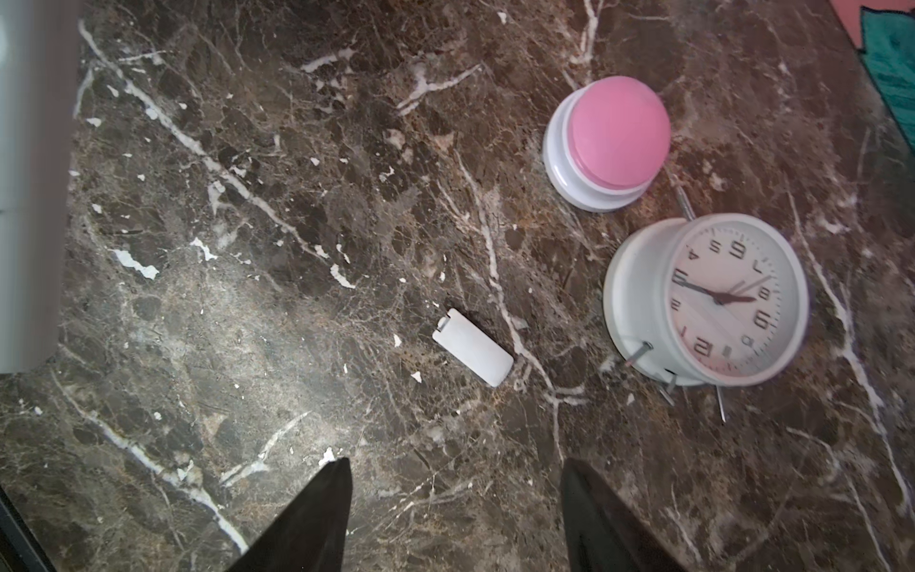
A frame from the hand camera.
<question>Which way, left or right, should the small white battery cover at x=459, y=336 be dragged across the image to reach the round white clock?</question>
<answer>right</answer>
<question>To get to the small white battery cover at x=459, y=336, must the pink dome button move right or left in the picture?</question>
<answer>left</answer>
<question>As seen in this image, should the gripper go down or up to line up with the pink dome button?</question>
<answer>up</answer>
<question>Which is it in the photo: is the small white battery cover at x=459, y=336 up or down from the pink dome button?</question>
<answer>down</answer>
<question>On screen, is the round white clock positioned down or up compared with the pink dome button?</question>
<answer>down</answer>
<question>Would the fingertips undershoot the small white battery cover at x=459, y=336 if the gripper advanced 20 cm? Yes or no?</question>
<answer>No.</answer>
